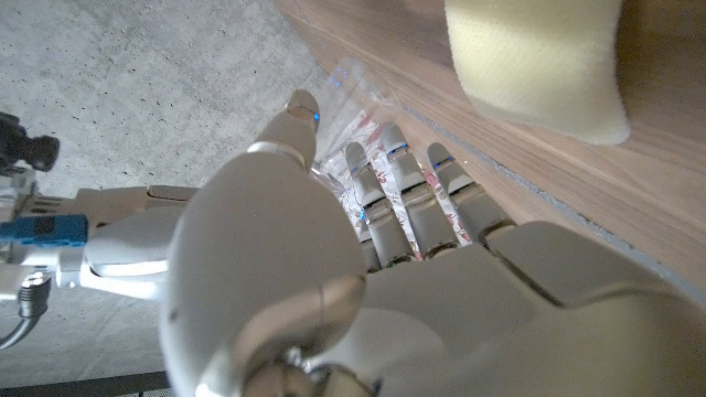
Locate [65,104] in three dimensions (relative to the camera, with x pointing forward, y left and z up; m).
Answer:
(0.551, 0.632, 0.208)

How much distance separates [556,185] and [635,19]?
14.6 cm

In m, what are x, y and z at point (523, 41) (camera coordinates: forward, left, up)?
(0.104, -0.074, 0.063)

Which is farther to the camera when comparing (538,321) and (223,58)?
(223,58)

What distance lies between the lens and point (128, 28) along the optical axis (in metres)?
0.530

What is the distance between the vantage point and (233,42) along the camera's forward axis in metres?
0.630

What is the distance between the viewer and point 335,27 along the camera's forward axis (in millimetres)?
361

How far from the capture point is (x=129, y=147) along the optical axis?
2.140ft

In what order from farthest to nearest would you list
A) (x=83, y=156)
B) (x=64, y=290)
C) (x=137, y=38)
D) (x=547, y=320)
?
(x=64, y=290)
(x=83, y=156)
(x=137, y=38)
(x=547, y=320)

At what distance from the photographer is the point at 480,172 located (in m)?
0.323

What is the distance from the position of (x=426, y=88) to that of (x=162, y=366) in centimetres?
167.5

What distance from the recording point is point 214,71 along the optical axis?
2.114 feet

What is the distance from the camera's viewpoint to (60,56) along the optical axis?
50.8cm

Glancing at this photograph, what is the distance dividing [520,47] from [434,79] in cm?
14.3

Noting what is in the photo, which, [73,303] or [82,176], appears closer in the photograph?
[82,176]

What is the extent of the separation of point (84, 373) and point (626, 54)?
1.691 meters

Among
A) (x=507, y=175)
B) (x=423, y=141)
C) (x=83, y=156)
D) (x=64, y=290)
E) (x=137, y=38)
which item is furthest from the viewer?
(x=64, y=290)

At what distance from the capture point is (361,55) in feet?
1.178

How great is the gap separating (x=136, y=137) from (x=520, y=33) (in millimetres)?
836

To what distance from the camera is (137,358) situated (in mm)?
1133

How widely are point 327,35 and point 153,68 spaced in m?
0.453

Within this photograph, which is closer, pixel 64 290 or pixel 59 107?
pixel 59 107

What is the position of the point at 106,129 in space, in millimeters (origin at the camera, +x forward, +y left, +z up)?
(609, 598, 172)
